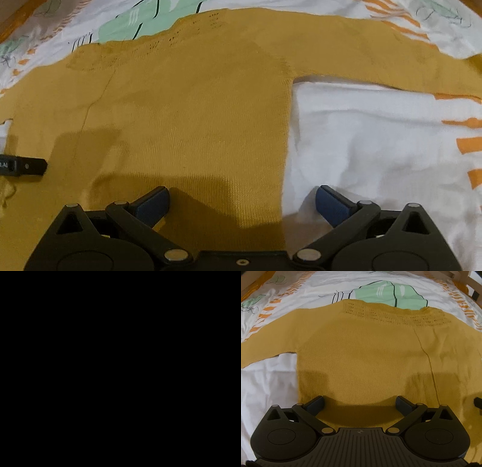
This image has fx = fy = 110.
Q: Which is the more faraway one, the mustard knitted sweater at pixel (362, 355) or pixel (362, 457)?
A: the mustard knitted sweater at pixel (362, 355)
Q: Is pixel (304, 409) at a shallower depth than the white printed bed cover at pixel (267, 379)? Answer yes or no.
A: yes
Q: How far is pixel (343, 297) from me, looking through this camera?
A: 25.2 cm
